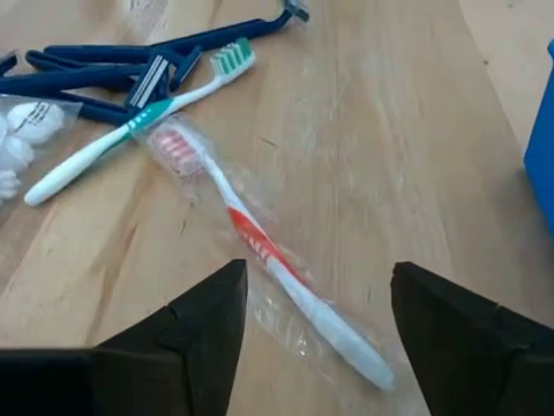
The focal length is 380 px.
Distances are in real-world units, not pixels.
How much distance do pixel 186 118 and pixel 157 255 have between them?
9.3 cm

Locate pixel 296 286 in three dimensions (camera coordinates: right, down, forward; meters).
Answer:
(0.008, 0.031, 0.150)

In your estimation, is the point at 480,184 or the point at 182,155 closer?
the point at 480,184

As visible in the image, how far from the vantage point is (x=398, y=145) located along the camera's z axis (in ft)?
0.65

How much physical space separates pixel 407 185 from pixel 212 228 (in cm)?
9.6

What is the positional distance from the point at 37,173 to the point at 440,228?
0.20m

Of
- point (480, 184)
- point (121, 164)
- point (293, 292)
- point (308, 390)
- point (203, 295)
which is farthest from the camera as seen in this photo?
point (121, 164)

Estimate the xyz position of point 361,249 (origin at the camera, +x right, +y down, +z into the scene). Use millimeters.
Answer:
(37, 18, 160)

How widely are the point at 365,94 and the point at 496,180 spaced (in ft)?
0.29

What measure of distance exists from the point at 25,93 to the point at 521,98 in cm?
30.1

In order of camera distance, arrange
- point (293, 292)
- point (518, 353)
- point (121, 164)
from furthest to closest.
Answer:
point (121, 164) → point (293, 292) → point (518, 353)

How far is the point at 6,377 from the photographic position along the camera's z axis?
0.115 feet

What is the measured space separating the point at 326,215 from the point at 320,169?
29mm

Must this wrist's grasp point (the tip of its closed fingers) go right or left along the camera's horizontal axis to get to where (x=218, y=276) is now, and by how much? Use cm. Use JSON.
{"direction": "left", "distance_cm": 2.6}

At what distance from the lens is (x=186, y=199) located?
0.598 ft

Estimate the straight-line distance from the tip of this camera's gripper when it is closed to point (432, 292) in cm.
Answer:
3.6

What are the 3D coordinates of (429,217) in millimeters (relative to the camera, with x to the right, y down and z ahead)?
(70, 4, 168)

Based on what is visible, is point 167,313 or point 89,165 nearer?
point 167,313

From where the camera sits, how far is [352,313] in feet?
0.47

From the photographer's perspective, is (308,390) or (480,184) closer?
(308,390)

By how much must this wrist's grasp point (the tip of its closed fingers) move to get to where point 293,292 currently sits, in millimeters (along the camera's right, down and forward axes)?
(-5, 15, 40)

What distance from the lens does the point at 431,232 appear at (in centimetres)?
16.3

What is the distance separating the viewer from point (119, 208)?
0.595 ft

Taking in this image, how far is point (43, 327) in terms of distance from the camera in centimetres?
14.7

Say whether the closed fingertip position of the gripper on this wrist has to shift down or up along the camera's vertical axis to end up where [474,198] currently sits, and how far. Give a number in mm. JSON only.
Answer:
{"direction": "up", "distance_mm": 24}

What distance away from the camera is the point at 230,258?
6.34 inches

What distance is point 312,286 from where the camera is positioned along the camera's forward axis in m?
0.15
